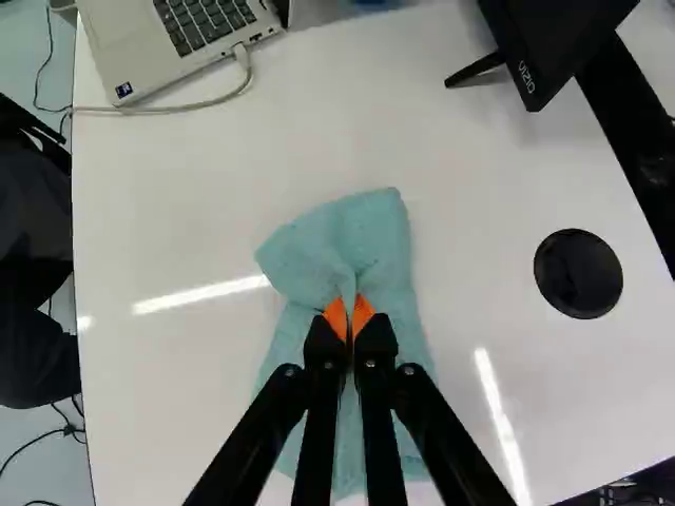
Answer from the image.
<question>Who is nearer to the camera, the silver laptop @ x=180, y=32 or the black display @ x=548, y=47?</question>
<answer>Looks like the black display.</answer>
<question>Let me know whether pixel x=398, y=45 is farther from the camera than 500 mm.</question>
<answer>No</answer>
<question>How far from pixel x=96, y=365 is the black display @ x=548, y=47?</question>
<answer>Approximately 491 mm.</answer>
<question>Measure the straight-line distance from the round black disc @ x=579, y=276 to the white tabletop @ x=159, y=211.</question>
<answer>Around 433 mm.</answer>
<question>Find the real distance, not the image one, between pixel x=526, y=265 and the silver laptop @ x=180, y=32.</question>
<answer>About 478 mm apart.</answer>
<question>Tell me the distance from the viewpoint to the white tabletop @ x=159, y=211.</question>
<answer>It's about 265 mm away.</answer>
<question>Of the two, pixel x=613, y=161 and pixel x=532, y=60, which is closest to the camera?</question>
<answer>Going with pixel x=532, y=60.</answer>
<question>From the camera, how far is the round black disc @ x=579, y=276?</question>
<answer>It's 245 mm away.</answer>
